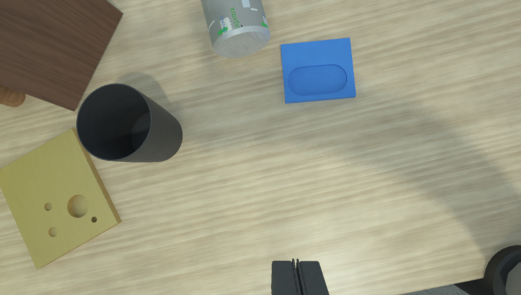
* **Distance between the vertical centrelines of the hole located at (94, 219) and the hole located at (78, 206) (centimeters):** 2.9
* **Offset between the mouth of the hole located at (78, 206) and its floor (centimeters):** 1.0
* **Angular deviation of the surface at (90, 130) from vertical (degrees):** 1
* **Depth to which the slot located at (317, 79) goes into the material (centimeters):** 0.5
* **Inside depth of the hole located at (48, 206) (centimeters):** 0.4
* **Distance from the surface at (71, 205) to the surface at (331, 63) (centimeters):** 39.5
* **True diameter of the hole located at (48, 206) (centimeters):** 1.1
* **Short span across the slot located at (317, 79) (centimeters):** 3.9
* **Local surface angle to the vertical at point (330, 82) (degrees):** 90
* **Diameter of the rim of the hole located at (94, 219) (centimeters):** 0.8
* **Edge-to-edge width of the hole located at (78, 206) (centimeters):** 3.1
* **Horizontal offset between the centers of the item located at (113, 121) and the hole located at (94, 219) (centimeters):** 13.5
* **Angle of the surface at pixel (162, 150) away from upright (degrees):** 3
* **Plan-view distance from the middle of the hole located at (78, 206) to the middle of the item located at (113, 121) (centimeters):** 13.7
